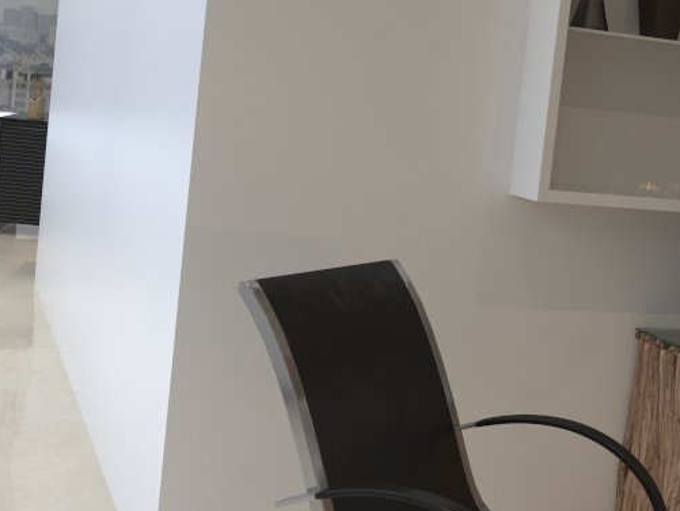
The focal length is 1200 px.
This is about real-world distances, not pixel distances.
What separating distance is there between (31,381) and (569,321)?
2585 millimetres

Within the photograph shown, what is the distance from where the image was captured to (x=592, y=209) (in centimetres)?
340

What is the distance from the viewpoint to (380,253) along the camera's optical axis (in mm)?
3227

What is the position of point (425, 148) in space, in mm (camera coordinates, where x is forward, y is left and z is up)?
(3215, -230, 286)

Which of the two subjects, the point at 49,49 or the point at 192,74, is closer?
the point at 192,74

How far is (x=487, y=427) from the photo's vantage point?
341cm

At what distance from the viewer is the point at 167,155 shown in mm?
3346

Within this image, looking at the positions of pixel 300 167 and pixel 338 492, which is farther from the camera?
pixel 300 167

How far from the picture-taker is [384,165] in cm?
319

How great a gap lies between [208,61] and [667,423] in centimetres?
159

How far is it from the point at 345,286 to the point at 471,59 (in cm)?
85

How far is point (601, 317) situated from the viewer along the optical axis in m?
3.47

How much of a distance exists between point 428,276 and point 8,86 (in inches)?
361

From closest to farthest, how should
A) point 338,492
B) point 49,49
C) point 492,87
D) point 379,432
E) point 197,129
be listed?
point 338,492 < point 379,432 < point 197,129 < point 492,87 < point 49,49

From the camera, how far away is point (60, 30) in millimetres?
6739

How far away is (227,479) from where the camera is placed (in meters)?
3.20

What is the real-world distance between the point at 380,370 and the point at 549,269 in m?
0.89

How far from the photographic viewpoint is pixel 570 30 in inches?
122

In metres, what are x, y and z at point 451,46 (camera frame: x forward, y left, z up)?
(3.19, -0.30, 0.56)

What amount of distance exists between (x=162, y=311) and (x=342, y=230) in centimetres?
54

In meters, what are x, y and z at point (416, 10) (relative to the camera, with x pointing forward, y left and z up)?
(3.14, -0.20, 0.65)

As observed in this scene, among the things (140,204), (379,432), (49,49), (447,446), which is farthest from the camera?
(49,49)

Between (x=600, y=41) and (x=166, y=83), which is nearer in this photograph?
(x=600, y=41)
